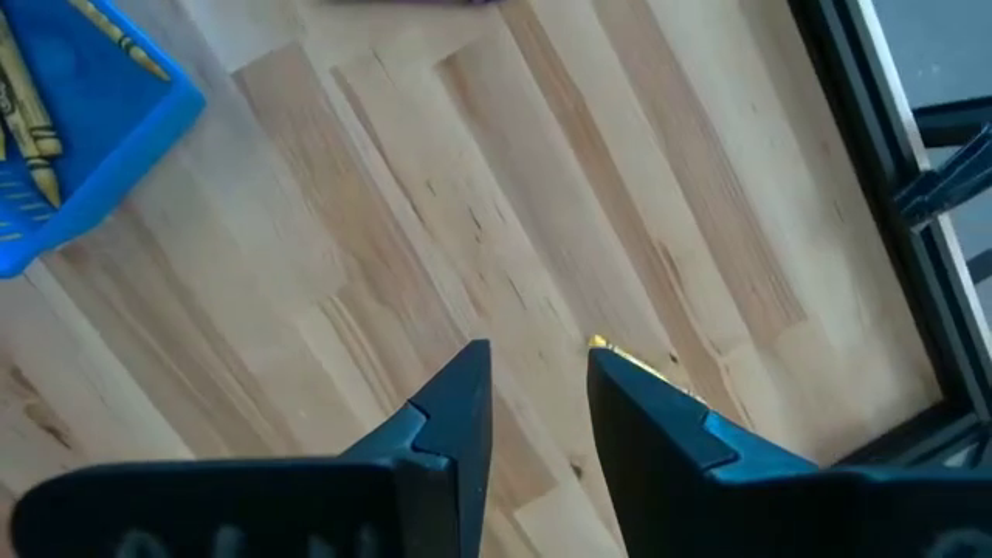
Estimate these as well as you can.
measured fingertip distance to the yellow crayon at pixel (19, 76) (cm) = 28
the blue basket at pixel (121, 110) horizontal offset from tool tip (cm; use signs: + is left) = +20
fingers to the blue basket at pixel (121, 110) forward along the tool axis (cm) = 16
